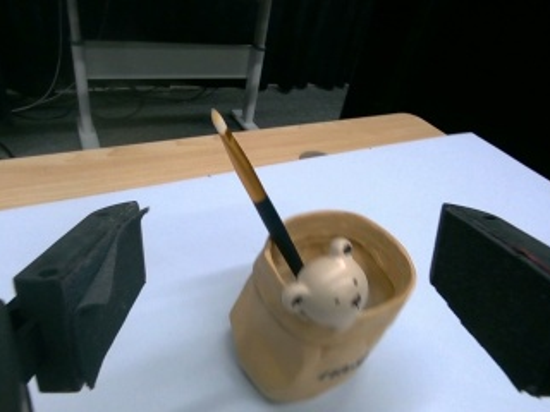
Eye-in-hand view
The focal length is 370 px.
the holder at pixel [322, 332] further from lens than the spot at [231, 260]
no

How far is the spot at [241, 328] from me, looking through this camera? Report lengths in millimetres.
195 mm

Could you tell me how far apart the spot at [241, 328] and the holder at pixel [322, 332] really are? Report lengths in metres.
0.055 m

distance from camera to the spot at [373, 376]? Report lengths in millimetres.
222 mm

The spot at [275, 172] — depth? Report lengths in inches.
14.4 in

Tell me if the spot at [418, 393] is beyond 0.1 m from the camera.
yes

